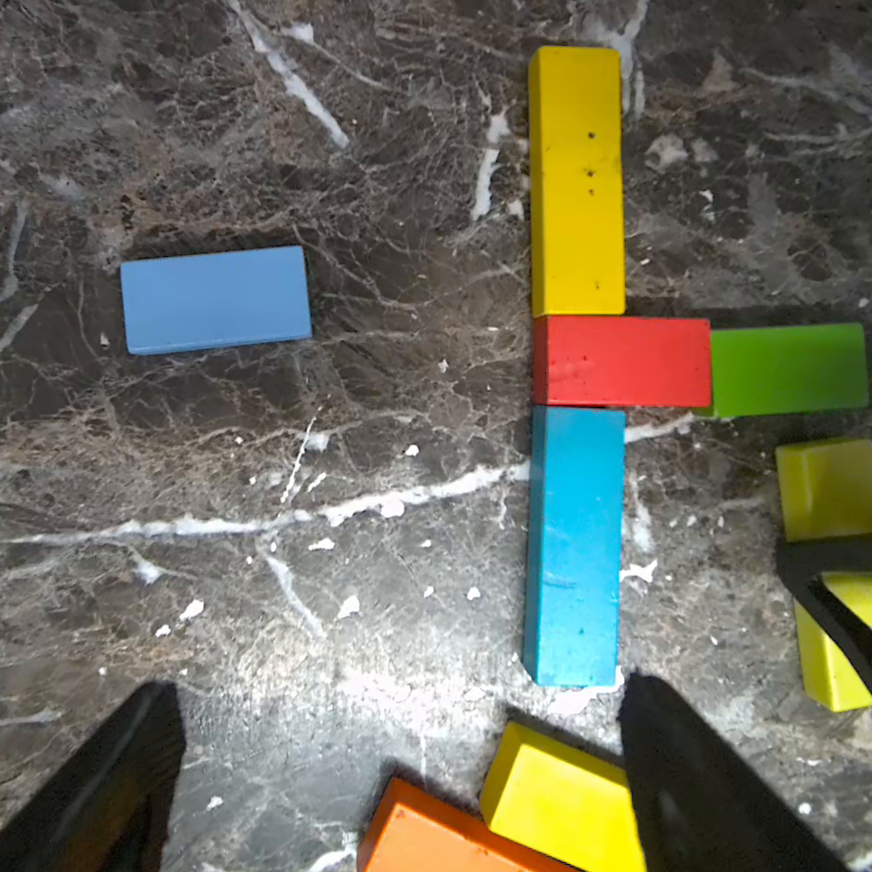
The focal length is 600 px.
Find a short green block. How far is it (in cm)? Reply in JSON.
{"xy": [789, 368], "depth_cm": 21.4}
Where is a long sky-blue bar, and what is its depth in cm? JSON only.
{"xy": [575, 547], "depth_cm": 20.6}
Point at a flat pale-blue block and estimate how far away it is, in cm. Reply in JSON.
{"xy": [217, 300], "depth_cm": 19.9}
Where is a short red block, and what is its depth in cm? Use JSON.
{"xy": [624, 361], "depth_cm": 20.9}
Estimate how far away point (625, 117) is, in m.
0.23
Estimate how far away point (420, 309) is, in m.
0.22
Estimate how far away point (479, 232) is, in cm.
22.2
